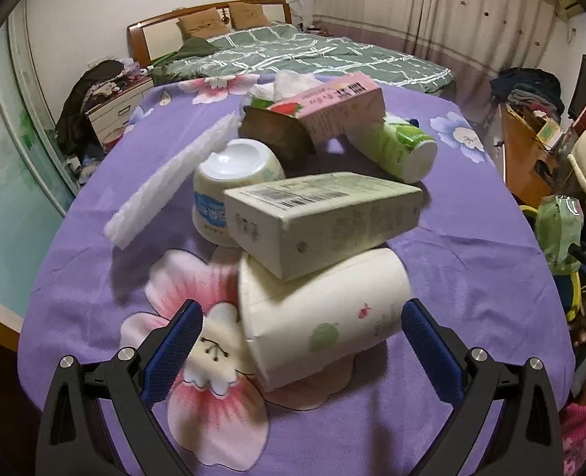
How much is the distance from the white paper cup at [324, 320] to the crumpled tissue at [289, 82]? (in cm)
26.5
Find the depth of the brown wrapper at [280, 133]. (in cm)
19.7
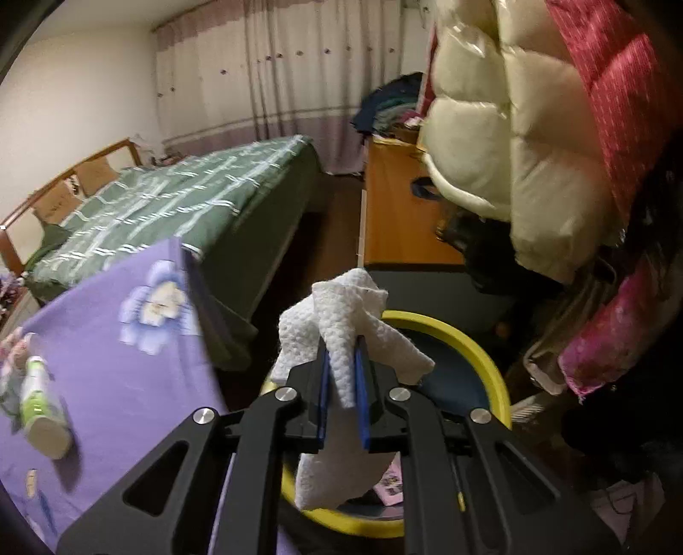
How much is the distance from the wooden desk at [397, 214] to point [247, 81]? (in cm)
267.8
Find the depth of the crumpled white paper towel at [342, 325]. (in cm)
11.6
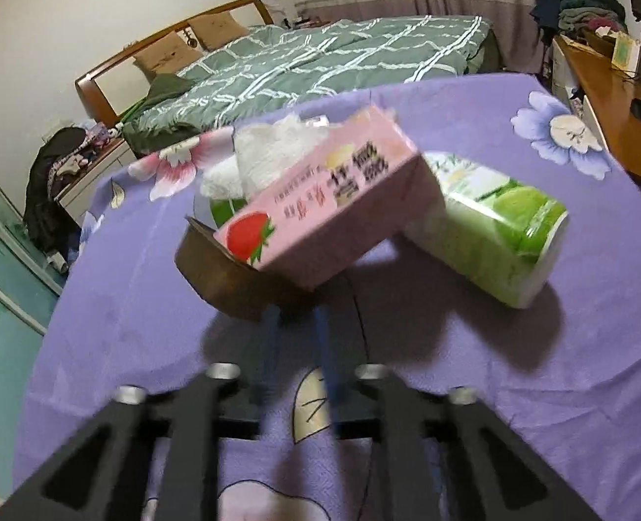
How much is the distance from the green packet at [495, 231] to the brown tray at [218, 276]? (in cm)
12.6
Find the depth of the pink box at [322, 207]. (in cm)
12.9
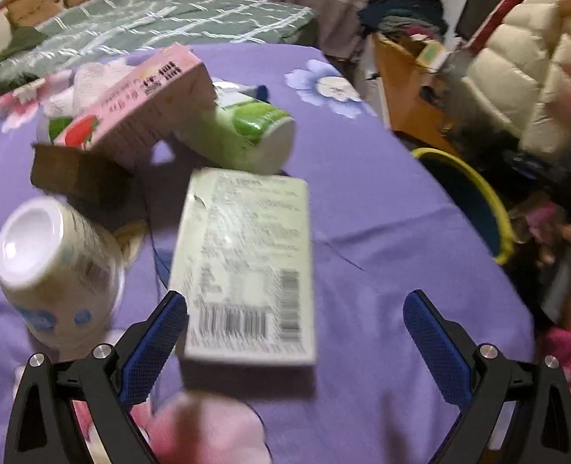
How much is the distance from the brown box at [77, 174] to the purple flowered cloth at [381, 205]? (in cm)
23.6
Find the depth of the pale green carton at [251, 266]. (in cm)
13.7
